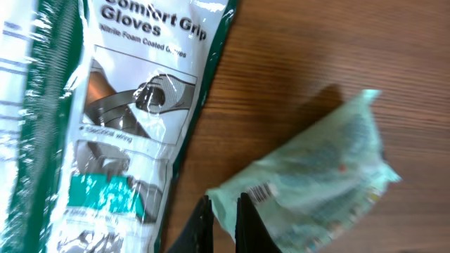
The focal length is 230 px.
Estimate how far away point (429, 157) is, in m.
0.20
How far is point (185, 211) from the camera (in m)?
0.15
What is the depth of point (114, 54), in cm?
10.7
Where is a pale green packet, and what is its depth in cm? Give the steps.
Position in the image: (316, 183)
Edge pixels: (289, 141), (345, 229)
Size in pixels = sqrt((345 - 289)**2 + (229 - 141)**2) = 104 px
Real size ~ 6.8 cm
Distance = focal length * real size / size in pixels = 230 * 6.8 / 104 = 15.0 cm
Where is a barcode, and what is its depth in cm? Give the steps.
Position in the image: (260, 192)
Edge pixels: (257, 185), (263, 201)
Size in pixels = sqrt((263 - 257)**2 + (201 - 185)**2) = 17 px
Real size ~ 1.0 cm
Distance = focal length * real size / size in pixels = 230 * 1.0 / 17 = 13.5 cm
